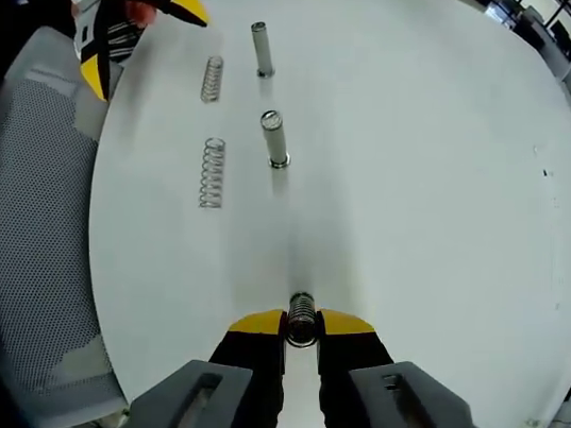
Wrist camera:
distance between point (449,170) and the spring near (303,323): 0.170 m
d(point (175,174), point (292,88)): 0.122 m
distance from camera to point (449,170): 0.155 m
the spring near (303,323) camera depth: 0.105 m
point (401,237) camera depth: 0.147 m
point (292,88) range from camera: 0.174 m
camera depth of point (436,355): 0.128 m
